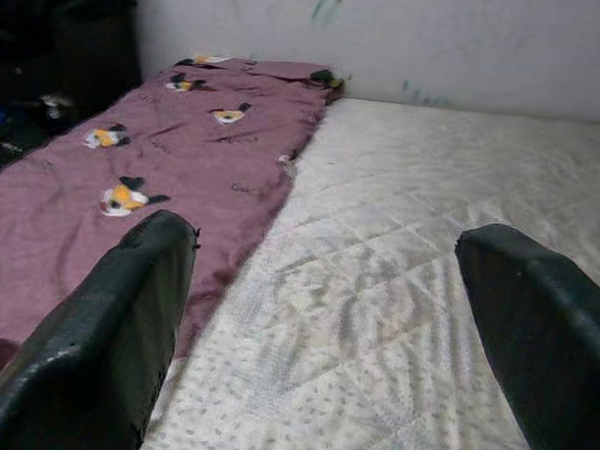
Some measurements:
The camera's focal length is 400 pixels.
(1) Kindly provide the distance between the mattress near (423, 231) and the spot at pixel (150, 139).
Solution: The direct distance between the mattress near (423, 231) and the spot at pixel (150, 139) works out to 69.0 cm.
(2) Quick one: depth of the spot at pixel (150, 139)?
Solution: The camera depth at the spot at pixel (150, 139) is 99.8 cm.
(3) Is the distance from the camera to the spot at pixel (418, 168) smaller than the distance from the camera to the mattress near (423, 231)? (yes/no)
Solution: no
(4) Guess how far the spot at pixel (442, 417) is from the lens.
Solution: Measured from the camera, the spot at pixel (442, 417) is 46.1 cm away.
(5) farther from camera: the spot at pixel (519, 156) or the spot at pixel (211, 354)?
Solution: When the spot at pixel (519, 156) and the spot at pixel (211, 354) are compared by camera distance, the farther is the spot at pixel (519, 156).
